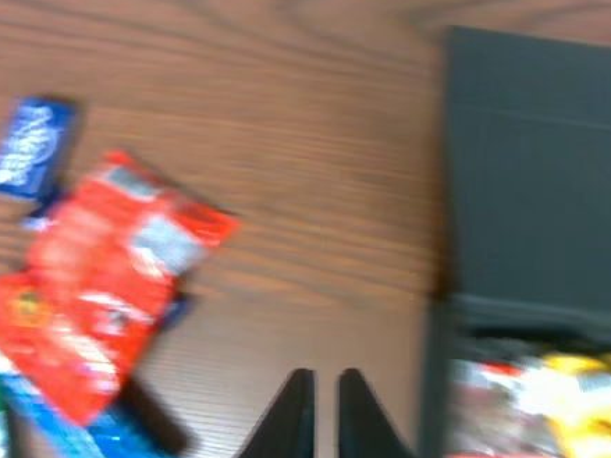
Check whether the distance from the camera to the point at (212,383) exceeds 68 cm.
No
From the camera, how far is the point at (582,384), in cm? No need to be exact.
30
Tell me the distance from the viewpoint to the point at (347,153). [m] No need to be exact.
0.36
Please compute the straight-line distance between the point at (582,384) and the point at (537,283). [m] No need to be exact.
0.09
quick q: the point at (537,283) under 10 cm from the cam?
No
